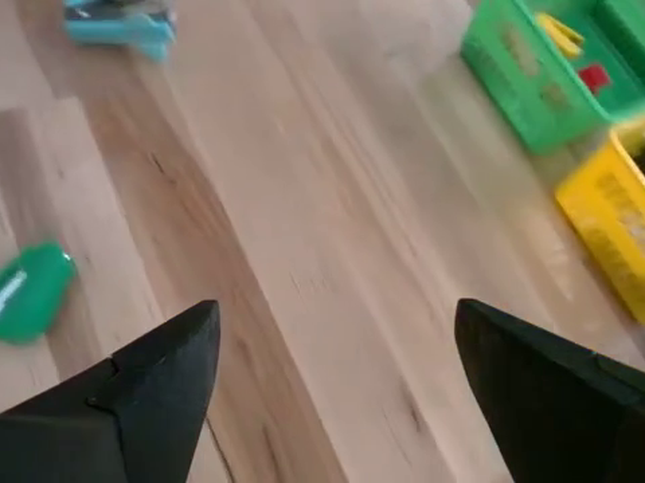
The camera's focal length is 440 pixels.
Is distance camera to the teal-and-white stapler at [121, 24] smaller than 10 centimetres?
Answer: no
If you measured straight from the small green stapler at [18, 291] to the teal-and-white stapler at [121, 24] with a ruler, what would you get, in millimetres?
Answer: 140 millimetres
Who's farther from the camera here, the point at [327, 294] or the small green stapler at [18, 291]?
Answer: the point at [327, 294]
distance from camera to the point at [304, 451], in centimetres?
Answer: 18.0 centimetres
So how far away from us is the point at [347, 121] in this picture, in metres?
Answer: 0.248 metres
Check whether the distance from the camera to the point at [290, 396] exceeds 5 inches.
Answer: yes
